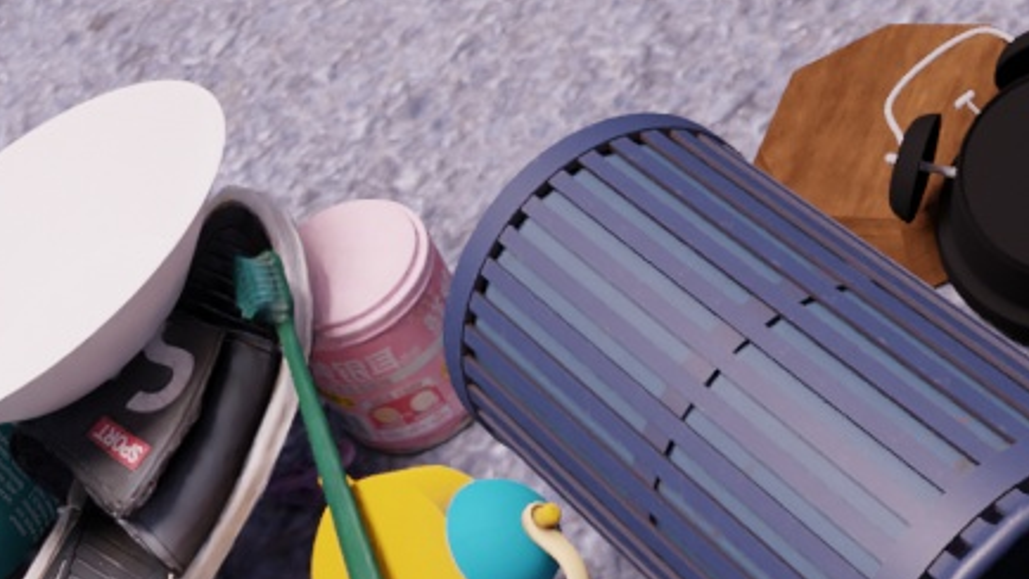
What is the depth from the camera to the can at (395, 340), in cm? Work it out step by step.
Edges: (361, 199), (399, 452)
True span across the line of sight ~ 9.7 cm
Span in pixels = sqrt((399 - 361)**2 + (452 - 199)**2) = 256 px
Focal length ~ 2180 px
Depth = focal length * true span / span in pixels = 2180 * 9.7 / 256 = 82.6 cm
